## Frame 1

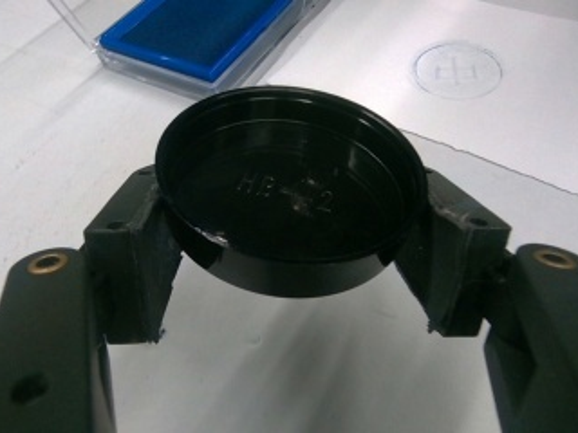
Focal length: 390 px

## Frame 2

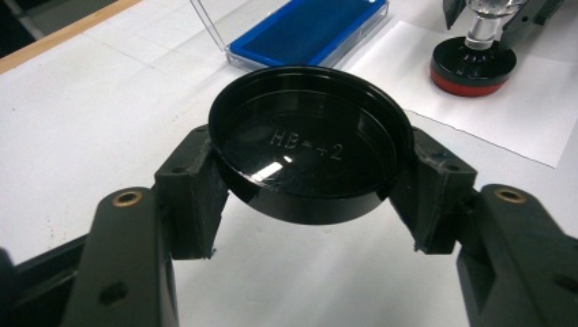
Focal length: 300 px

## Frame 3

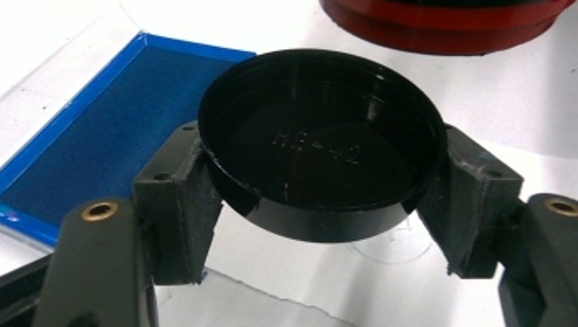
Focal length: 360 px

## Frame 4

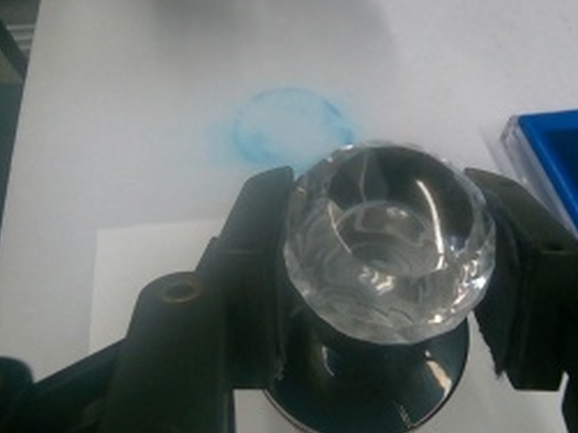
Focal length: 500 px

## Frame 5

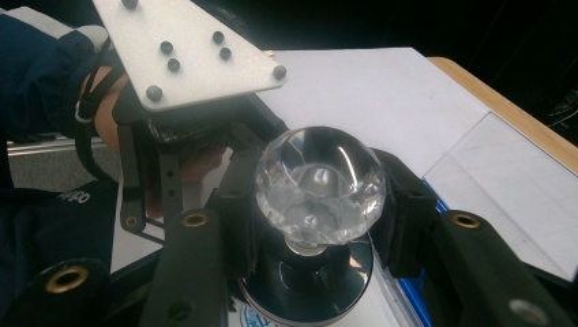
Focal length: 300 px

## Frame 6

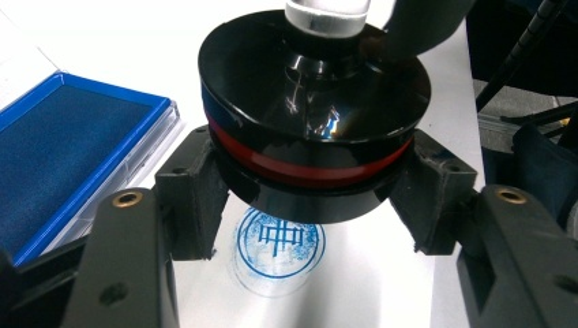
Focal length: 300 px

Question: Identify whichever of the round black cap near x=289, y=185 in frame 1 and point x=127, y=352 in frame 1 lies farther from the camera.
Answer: point x=127, y=352 in frame 1

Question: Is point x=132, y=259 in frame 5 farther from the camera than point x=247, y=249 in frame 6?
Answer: yes

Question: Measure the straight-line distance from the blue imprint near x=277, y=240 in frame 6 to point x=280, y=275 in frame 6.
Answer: roughly 1.7cm

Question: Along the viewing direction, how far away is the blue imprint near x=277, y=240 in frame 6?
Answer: roughly 14.3cm

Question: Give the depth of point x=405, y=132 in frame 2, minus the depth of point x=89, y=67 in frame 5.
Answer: -12.8cm

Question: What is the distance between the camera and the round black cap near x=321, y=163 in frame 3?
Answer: roughly 8.6cm

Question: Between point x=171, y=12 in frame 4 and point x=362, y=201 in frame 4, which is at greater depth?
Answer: point x=171, y=12 in frame 4

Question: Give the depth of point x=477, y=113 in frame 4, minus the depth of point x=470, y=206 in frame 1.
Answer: 13.5cm

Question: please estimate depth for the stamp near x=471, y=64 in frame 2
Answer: roughly 19.4cm

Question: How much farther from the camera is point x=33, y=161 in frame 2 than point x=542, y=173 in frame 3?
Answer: 6.7cm

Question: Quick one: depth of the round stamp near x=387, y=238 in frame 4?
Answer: roughly 7.0cm

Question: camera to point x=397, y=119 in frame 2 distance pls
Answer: roughly 8.0cm

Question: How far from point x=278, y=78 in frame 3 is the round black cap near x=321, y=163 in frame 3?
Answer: roughly 2.6cm

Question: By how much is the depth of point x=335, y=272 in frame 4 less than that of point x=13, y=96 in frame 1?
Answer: 14.6cm

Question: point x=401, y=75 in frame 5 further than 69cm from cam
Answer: no

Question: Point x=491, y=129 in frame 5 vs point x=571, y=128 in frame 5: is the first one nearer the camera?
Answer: yes

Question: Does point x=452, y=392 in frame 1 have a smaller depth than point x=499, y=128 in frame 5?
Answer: yes

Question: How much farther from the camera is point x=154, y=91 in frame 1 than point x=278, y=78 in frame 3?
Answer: 10.9cm

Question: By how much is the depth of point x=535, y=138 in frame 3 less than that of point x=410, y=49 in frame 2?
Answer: 8.1cm

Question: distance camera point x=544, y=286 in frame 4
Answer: roughly 6.8cm

